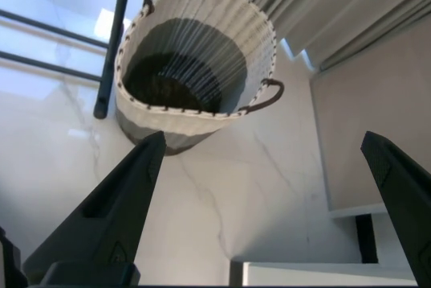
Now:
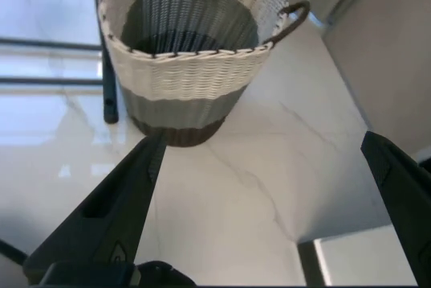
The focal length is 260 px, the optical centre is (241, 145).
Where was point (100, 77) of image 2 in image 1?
[100, 75]
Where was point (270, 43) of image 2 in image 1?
[245, 111]
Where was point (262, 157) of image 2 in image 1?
[224, 179]
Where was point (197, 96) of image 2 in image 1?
[178, 132]
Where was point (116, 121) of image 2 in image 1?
[104, 117]
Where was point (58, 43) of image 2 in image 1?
[69, 32]
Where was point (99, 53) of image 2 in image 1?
[105, 50]
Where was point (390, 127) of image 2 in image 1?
[340, 179]
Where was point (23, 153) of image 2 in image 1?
[13, 128]
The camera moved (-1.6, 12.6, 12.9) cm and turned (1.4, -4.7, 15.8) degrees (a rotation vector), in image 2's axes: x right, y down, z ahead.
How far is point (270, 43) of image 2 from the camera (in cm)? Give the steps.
Same point in image 1: (245, 111)
Lens distortion: small
Corrected for the turn = (245, 111) rotated by (-1.4, 4.7, -15.8) degrees = (258, 115)
Shift in y = 115 - 43 = 72 px
Pixels from centre = 115 - 145 = -30 px
Depth = (focal length * move down - pixels from centre * move ahead) / shift = (260 * 12.6 - (-30) * 12.9) / 72 = (3276 - (-387)) / 72 = 3663 / 72 = 50.9 cm
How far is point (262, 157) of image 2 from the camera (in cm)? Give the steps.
Same point in image 1: (224, 179)
Lens distortion: small
Corrected for the turn = (224, 179) rotated by (-1.4, 4.7, -15.8) degrees = (256, 186)
Shift in y = 186 - 157 = 29 px
Pixels from centre = 186 - 145 = 41 px
Depth = (focal length * move down - pixels from centre * move ahead) / shift = (260 * 12.6 - 41 * 12.9) / 29 = (3276 - 528.9) / 29 = 2747.1 / 29 = 94.7 cm
